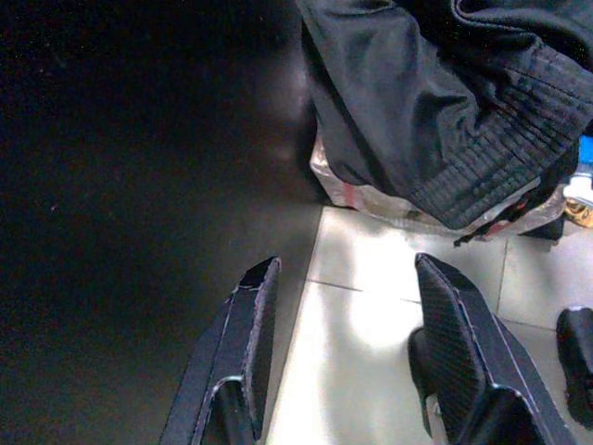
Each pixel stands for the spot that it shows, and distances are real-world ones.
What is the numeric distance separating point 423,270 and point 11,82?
15.3 centimetres

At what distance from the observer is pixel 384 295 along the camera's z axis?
668 mm

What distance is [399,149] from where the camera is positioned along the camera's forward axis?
0.206 meters

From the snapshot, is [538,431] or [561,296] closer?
[538,431]

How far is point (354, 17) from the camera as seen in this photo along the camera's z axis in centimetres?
19.4

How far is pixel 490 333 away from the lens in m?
0.076

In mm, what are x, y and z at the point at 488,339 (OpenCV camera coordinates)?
(38, 24, 75)

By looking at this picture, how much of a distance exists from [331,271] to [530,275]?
0.337 m

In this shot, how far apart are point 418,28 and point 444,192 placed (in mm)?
86

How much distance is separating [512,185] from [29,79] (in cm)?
20.9

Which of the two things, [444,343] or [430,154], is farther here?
[430,154]

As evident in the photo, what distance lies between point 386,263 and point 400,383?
0.203m

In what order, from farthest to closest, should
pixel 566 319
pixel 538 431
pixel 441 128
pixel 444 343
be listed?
pixel 566 319, pixel 441 128, pixel 444 343, pixel 538 431

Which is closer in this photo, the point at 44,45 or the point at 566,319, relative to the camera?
the point at 44,45

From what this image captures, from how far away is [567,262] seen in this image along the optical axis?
0.621 m

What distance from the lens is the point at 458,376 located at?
7.8 centimetres

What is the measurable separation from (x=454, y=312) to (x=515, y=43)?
139 millimetres

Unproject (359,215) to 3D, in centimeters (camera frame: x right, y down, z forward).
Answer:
(11.3, -1.2, 69.6)

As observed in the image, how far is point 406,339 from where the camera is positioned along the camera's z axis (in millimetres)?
647

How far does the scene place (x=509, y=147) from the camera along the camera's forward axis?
0.573 feet

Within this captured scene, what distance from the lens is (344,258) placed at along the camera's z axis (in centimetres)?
69.0

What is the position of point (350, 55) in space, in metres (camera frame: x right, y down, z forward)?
(0.028, -0.090, 0.203)

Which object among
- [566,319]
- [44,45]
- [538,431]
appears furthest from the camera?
[566,319]
